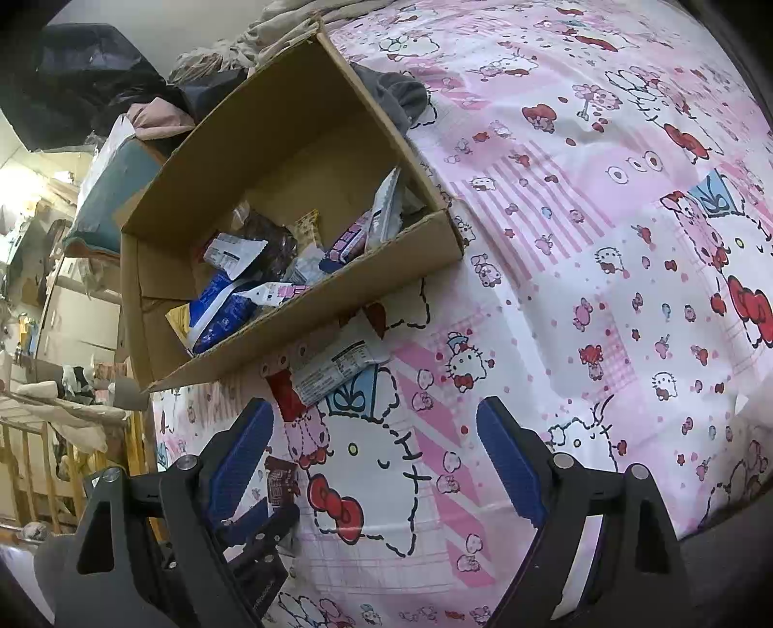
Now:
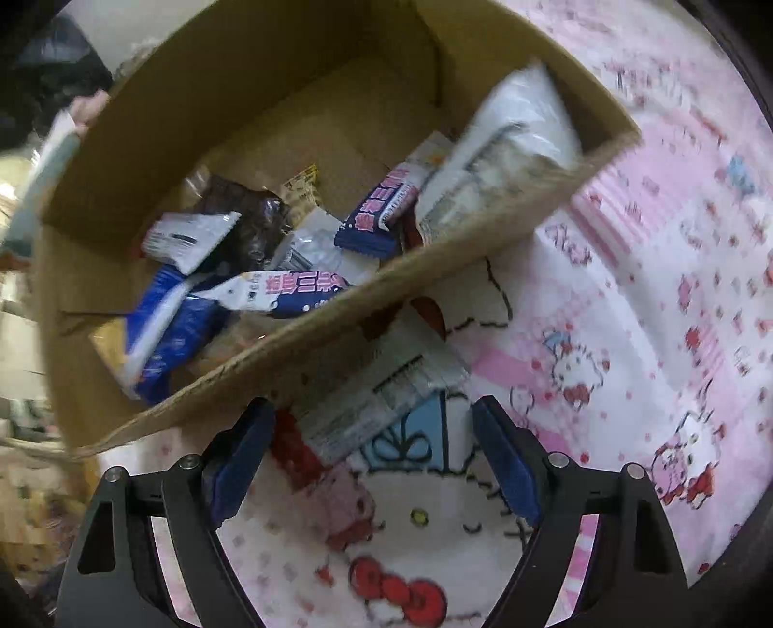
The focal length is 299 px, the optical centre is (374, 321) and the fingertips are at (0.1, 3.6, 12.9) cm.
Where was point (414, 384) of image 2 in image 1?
[355, 358]
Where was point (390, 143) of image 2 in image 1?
[366, 193]
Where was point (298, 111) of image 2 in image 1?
[309, 164]
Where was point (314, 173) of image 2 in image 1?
[315, 215]
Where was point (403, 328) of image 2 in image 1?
[356, 322]
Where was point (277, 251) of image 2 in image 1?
[287, 270]
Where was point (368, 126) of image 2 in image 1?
[355, 180]
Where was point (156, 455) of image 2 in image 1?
[199, 402]
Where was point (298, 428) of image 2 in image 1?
[291, 379]
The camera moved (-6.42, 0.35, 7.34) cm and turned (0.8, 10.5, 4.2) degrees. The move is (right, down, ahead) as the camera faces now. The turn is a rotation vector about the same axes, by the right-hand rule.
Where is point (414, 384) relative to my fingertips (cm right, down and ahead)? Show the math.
In image 1: (355, 358)
Lens distortion: small
Corrected for the turn = (355, 358) rotated by (-0.8, -10.5, -4.2) degrees = (302, 367)
Shift in x = 302 - 414 = -112 px
Pixels from centre = 302 - 374 = -72 px
Depth = (focal length × move right - pixels from centre × move ahead) / shift = (299 × (-6.42) - (-72) × 7.34) / (-112) = (-1919.58 - (-528.48)) / (-112) = -1391.1 / (-112) = 12.4 cm
Right of the camera = (x - centre x) × depth / focal length = (414 - 374) × 12.4 / 299 = 1.7 cm
Down from the camera = (y - centre y) × depth / focal length = (384 - 321) × 12.4 / 299 = 2.6 cm
Offset = (right, down, depth) - fingertips = (1.7, 2.6, 12.4) - (0.1, 3.6, 12.9) = (1.6, -1.0, -0.5) cm
Would closing now pinch that exact spot? maybe
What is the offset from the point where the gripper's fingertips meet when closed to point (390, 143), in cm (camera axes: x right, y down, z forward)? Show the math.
In image 1: (366, 193)
Lens distortion: noticeable, but triangulation still works here
Corrected for the turn = (366, 193) rotated by (-0.8, -10.5, -4.2) degrees = (301, 198)
Shift in x = 301 - 390 = -89 px
Pixels from centre = 301 - 374 = -73 px
Depth = (focal length × move right - pixels from centre × move ahead) / shift = (299 × (-6.42) - (-73) × 7.34) / (-89) = (-1919.58 - (-535.82)) / (-89) = -1383.76 / (-89) = 15.5 cm
Right of the camera ≈ 0.9 cm
Down from the camera ≈ -10.6 cm
Offset = (right, down, depth) - fingertips = (0.9, -10.6, 15.5) - (0.1, 3.6, 12.9) = (0.8, -14.2, 2.6) cm
Would closing now pinch that exact spot? no
